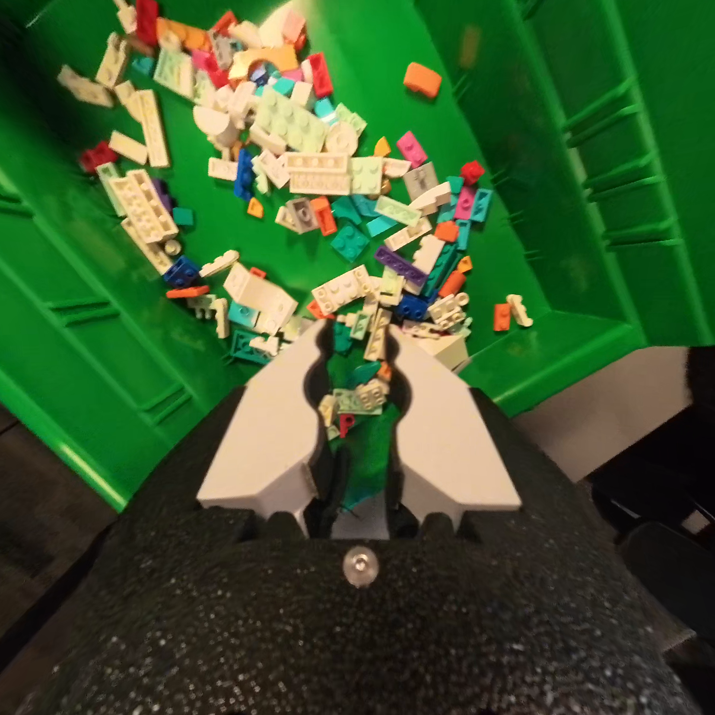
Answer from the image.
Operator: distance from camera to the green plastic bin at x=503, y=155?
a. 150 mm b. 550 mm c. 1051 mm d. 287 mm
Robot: a. 150 mm
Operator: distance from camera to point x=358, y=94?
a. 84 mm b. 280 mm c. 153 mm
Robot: c. 153 mm
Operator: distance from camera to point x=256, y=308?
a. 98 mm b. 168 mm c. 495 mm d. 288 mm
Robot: b. 168 mm
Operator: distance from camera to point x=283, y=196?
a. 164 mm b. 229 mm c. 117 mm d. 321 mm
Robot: a. 164 mm
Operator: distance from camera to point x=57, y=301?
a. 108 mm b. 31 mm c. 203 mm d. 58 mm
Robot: a. 108 mm
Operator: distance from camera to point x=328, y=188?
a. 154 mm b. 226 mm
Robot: a. 154 mm
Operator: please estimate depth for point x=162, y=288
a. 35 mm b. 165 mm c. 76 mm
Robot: b. 165 mm
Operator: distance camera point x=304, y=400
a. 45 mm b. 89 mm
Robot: b. 89 mm
